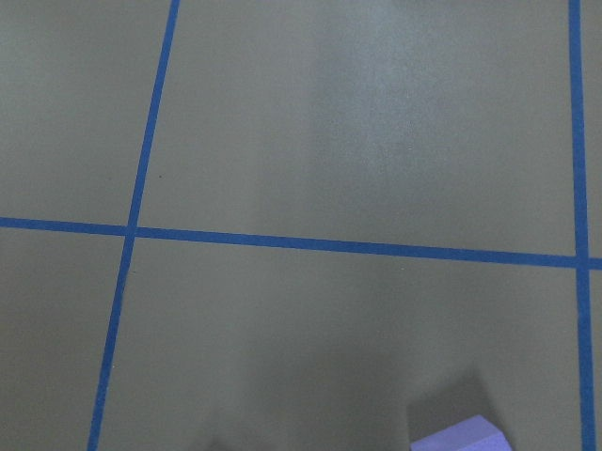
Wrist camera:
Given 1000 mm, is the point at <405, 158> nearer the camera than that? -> Yes
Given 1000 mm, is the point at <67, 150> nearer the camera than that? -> Yes
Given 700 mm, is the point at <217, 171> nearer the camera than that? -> Yes
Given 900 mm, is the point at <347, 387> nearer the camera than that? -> Yes
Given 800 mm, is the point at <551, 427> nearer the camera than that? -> Yes
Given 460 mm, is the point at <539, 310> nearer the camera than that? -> Yes
